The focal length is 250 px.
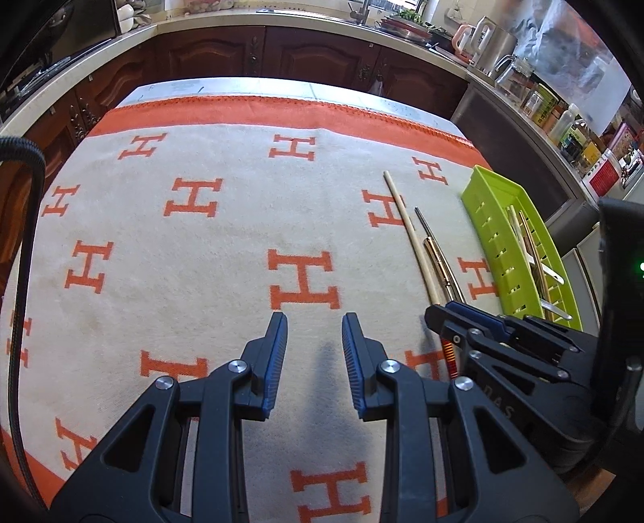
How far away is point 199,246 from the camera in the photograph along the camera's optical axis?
167mm

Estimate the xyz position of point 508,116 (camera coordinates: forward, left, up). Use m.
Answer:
(0.509, -0.606, 0.426)

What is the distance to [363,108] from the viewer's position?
351mm

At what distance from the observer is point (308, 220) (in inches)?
7.79

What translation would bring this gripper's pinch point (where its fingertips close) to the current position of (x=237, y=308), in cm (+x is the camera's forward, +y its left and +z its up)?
(2.0, 5.0, -0.1)

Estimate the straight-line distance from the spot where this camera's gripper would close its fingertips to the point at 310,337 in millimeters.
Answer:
27

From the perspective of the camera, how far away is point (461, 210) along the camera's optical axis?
0.840 ft

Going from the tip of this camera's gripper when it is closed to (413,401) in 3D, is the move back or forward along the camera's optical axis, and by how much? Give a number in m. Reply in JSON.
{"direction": "back", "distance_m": 0.070}

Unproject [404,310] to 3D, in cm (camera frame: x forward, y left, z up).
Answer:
(17.3, -6.6, -4.4)

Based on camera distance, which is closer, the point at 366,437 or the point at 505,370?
the point at 505,370

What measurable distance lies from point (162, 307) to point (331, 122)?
0.931 ft

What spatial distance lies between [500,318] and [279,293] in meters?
0.156

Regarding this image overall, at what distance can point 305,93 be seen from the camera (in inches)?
13.56

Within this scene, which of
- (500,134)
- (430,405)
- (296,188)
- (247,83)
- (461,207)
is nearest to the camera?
(430,405)

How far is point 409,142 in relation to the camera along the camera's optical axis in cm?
31.2

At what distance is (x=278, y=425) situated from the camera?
11.7 centimetres

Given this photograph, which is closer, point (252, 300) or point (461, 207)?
point (252, 300)

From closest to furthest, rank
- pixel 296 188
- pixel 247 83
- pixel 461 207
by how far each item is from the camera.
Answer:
pixel 296 188 → pixel 461 207 → pixel 247 83

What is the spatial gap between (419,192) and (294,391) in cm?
23.1

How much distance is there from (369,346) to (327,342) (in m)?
0.061

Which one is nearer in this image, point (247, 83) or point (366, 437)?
point (366, 437)

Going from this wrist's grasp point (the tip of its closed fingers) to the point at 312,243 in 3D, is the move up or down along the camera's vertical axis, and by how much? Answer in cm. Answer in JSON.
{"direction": "up", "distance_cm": 4.1}

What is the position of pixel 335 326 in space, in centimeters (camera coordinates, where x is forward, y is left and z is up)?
(15.7, -1.3, -4.9)

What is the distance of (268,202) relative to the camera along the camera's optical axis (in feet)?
0.655

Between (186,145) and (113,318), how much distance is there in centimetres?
18.8

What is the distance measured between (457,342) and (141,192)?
27.3 cm

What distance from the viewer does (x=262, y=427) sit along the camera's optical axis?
0.114 meters
